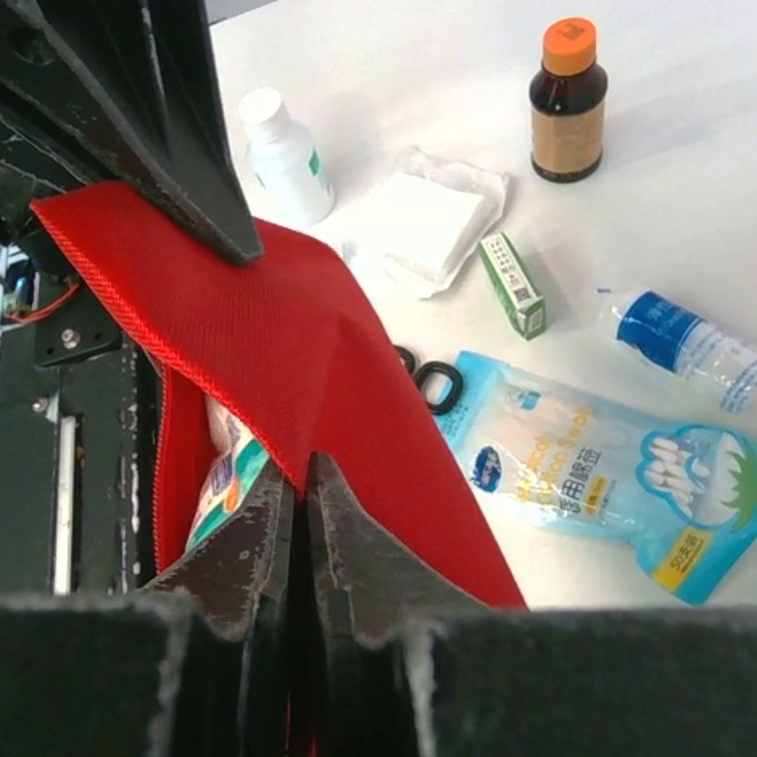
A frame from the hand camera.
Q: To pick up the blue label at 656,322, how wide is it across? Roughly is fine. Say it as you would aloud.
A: Three centimetres.
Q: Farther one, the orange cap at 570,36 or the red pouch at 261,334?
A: The orange cap.
